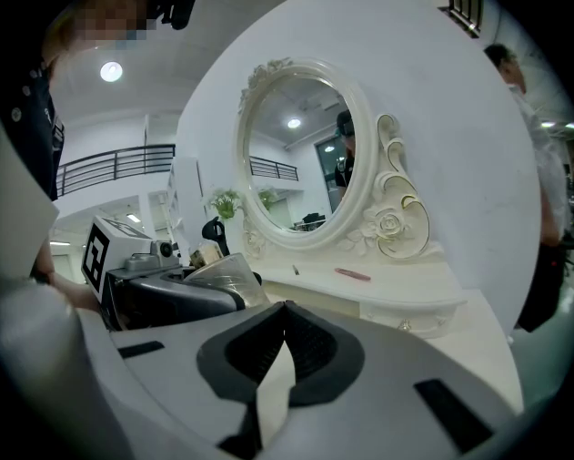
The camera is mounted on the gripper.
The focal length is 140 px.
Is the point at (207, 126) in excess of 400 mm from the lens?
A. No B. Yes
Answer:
B. Yes
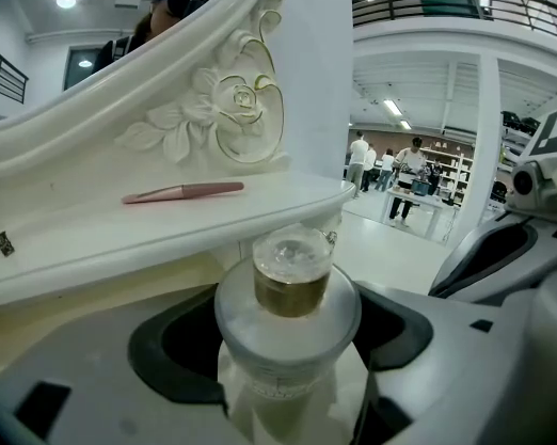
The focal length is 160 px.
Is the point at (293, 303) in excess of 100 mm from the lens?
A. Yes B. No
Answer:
B. No
